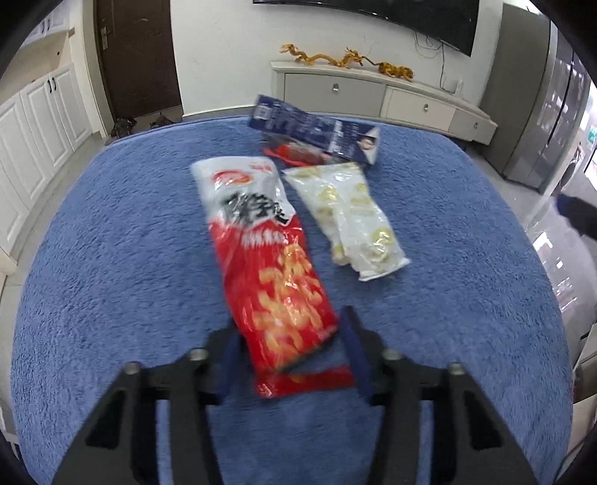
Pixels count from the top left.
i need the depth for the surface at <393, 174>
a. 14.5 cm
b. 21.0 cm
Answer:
b
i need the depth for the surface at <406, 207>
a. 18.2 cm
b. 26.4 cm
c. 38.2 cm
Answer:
a
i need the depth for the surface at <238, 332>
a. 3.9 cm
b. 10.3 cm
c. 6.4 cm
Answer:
b
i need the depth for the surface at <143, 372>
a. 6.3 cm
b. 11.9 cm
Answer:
a
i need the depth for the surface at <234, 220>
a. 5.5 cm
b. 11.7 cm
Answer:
b
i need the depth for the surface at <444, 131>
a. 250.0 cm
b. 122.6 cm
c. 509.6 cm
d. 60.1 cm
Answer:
b
